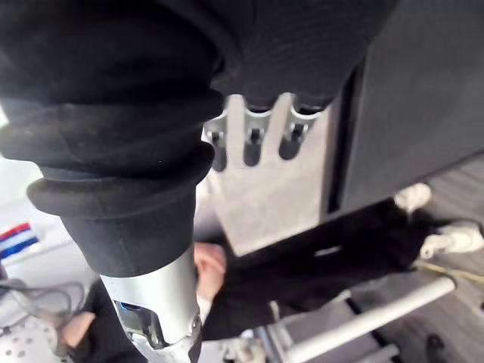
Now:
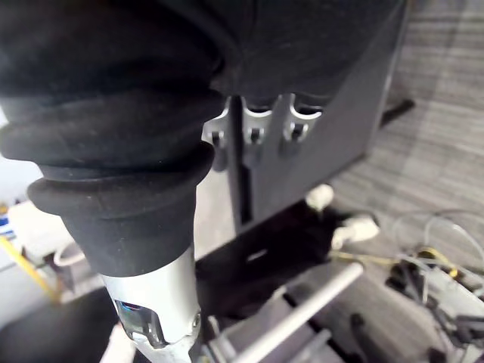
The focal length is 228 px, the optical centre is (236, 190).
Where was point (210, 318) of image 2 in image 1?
[272, 303]
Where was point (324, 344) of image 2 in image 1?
[388, 360]
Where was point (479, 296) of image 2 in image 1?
out of view
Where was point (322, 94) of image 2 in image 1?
on the gripper
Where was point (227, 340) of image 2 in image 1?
[285, 328]
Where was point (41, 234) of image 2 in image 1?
hidden
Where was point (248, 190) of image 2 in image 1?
[341, 176]
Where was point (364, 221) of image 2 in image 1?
[467, 231]
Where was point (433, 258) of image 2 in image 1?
out of view
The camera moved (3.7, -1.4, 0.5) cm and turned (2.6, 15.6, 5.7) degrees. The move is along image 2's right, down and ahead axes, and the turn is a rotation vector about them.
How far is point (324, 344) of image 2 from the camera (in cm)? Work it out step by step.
Same point in image 1: (388, 360)
Lens distortion: small
Corrected for the turn = (388, 360) rotated by (-2.6, -15.6, -5.7) degrees = (328, 340)
Parallax in x = 328 - 324 = 4 px, too small to triangulate
Depth: about 138.1 cm
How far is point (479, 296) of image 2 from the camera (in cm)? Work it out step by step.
Same point in image 1: out of view, so can't triangulate
Depth: about 64.1 cm
